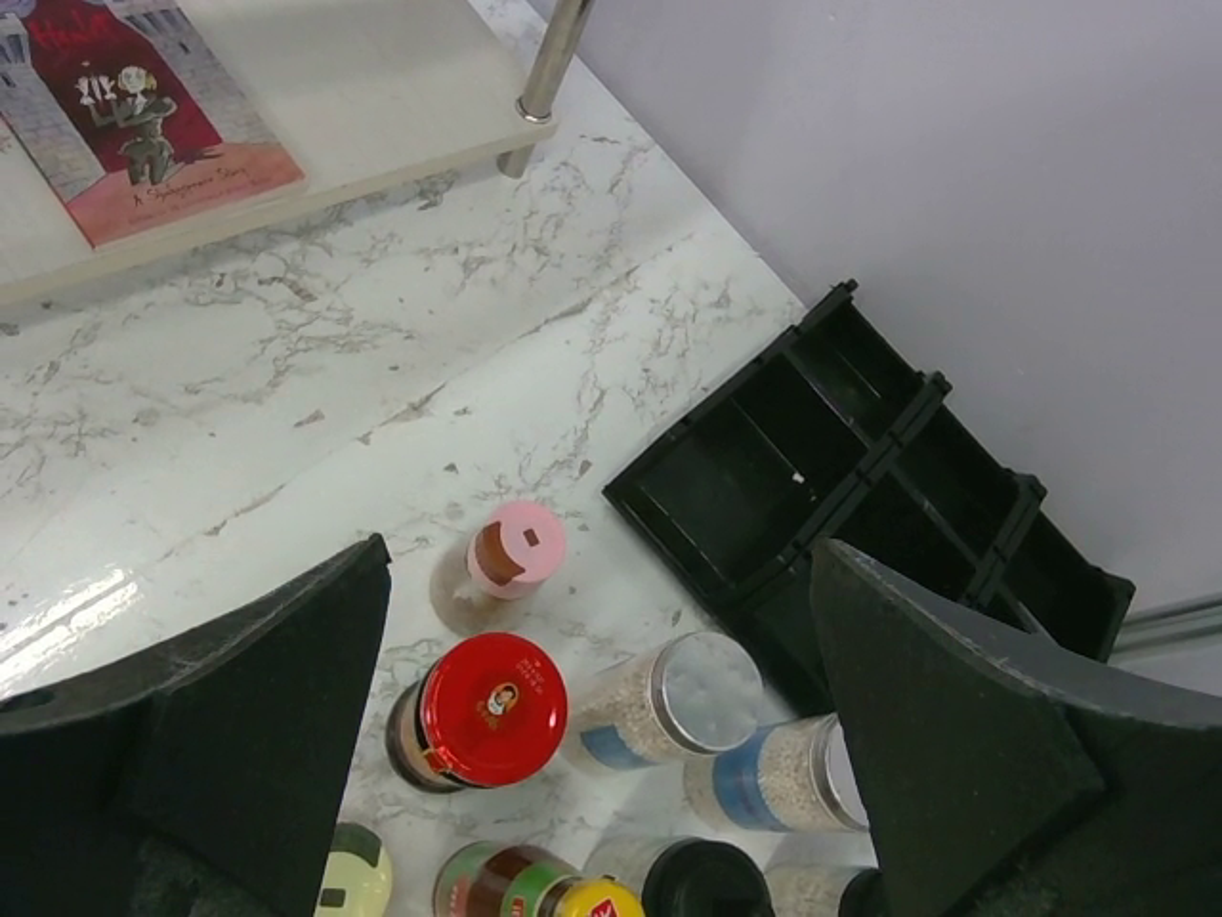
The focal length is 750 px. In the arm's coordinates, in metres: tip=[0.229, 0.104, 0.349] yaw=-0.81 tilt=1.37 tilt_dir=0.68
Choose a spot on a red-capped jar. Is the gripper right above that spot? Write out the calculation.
Red-capped jar: at (482, 721)
Spot straight below the gripper: (412, 719)
Error right in the image ≈ 0.029 m
Error up in the image ≈ 0.000 m
Image right, in the arm's axes = (cos(yaw), sin(yaw)) = (cos(-0.81), sin(-0.81)) = (0.689, -0.724)
Image up, in the arm's axes = (-sin(yaw), cos(yaw)) = (0.724, 0.689)
Move = error right × image right + error up × image up = 0.029 × (0.689, -0.724) + 0.000 × (0.724, 0.689) = (0.020, -0.021) m
New position = tip + move = (0.229, 0.104) + (0.020, -0.021) = (0.249, 0.083) m
Length of the move = √(0.020² + (-0.021)²) = 0.029 m
Lined up (within 0.02 m)? 0.029 ≥ 0.02, so no
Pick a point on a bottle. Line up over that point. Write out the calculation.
Bottle: at (493, 568)
Spot straight below the gripper: (412, 719)
Error right in the image ≈ 0.038 m
Error up in the image ≈ 0.083 m
Image right, in the arm's axes = (cos(yaw), sin(yaw)) = (cos(-0.81), sin(-0.81)) = (0.689, -0.724)
Image up, in the arm's axes = (-sin(yaw), cos(yaw)) = (0.724, 0.689)
Move = error right × image right + error up × image up = 0.038 × (0.689, -0.724) + 0.083 × (0.724, 0.689) = (0.086, 0.030) m
New position = tip + move = (0.229, 0.104) + (0.086, 0.030) = (0.315, 0.134) m
Length of the move = √(0.086² + 0.030²) = 0.091 m
Lined up before the move (within 0.02 m)? 0.091 ≥ 0.02, so no
